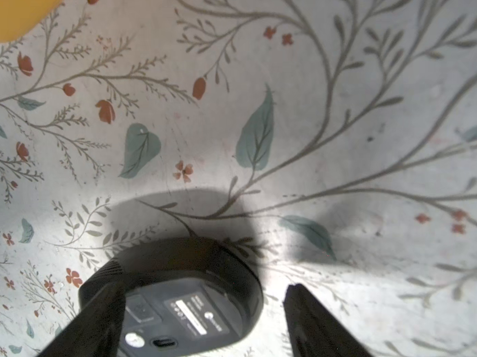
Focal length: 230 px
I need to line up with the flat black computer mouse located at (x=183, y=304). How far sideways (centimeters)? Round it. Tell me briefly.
Maybe 1 centimeter to the left.
